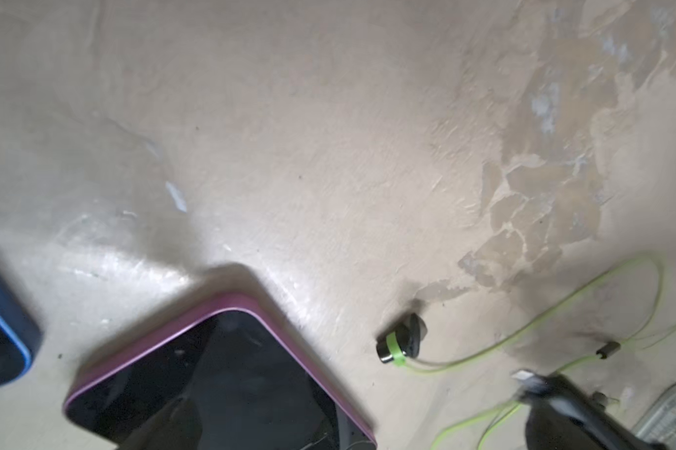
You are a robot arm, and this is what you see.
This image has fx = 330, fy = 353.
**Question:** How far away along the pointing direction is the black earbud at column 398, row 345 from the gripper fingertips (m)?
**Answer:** 0.054 meters.

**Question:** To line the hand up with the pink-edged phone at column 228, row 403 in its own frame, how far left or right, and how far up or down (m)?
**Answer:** Left by 0.058 meters; down by 0.034 meters.

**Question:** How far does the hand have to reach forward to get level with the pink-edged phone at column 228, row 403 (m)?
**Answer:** 0.029 meters.

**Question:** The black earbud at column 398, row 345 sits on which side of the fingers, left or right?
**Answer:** Right.

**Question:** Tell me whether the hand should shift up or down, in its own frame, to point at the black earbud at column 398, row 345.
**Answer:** Down.

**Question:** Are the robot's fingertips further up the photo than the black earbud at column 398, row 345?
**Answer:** No.

